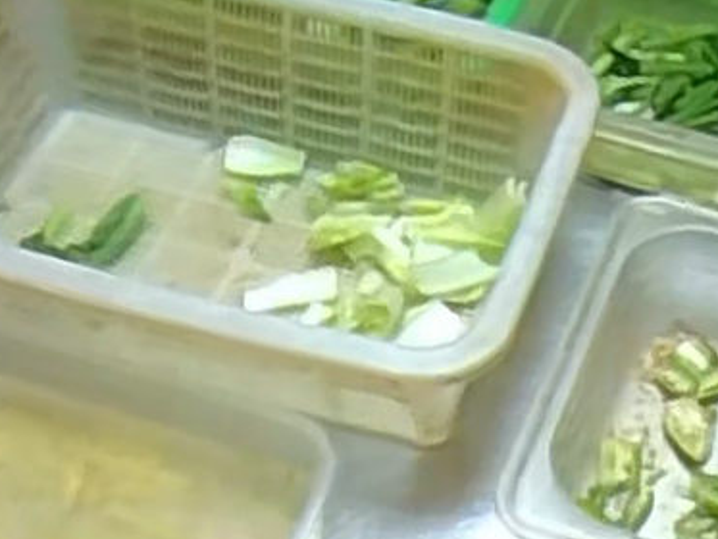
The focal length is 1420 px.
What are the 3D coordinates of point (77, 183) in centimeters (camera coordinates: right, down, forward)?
(-13.7, -4.3, 72.1)

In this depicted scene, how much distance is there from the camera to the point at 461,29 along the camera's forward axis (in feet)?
1.989

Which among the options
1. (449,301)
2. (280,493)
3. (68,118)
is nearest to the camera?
(280,493)

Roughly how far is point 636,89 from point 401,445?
0.223 metres

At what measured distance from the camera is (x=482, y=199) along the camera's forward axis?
2.104 feet

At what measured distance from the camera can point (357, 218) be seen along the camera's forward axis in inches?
25.37

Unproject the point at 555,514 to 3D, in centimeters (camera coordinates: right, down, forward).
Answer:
(7.1, 8.9, 51.4)

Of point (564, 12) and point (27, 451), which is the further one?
point (564, 12)

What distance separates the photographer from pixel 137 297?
21.00 inches

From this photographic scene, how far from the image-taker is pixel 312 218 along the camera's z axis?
665 millimetres

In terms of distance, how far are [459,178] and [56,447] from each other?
0.690 ft

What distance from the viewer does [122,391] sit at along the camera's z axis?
589mm

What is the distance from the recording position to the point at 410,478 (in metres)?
0.592

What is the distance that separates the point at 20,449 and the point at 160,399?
0.056m

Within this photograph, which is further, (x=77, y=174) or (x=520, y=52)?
(x=77, y=174)

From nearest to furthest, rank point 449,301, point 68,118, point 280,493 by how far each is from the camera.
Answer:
point 280,493 < point 449,301 < point 68,118

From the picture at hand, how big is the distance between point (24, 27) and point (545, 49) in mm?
246

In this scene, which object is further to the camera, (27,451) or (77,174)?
(77,174)

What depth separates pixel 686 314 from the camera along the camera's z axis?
0.608 m

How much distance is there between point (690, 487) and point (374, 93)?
22.7 centimetres

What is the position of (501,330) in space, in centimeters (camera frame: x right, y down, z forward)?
(5.2, 2.2, 51.9)

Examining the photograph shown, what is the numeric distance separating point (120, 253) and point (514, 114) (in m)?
0.189

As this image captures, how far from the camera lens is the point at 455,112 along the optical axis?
63.6 centimetres
